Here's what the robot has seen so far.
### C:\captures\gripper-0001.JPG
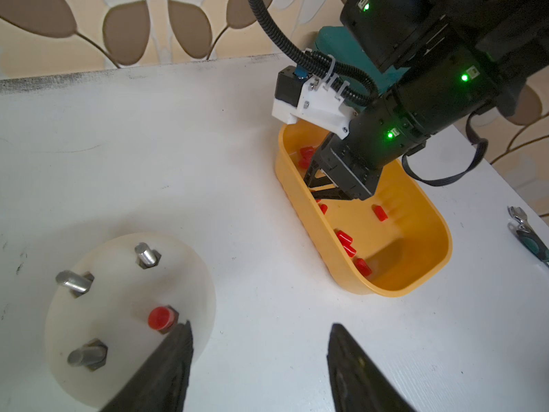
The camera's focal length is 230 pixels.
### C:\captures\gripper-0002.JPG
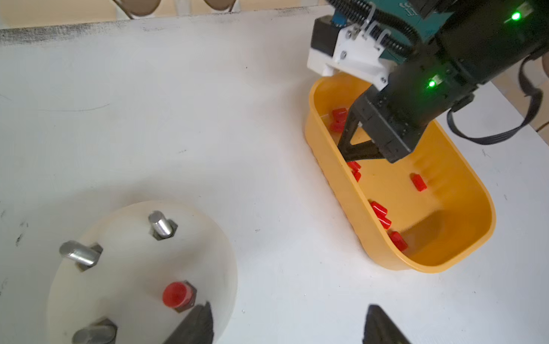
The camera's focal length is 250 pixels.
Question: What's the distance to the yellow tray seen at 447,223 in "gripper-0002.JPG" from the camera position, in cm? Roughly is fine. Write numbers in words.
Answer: Thirty-one centimetres

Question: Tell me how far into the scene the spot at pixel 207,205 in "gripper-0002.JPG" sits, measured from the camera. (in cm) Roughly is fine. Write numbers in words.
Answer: Twenty-eight centimetres

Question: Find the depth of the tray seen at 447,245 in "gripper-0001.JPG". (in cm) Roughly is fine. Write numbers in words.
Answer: Thirty centimetres

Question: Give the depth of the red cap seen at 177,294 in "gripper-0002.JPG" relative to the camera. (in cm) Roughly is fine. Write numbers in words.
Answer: Thirteen centimetres

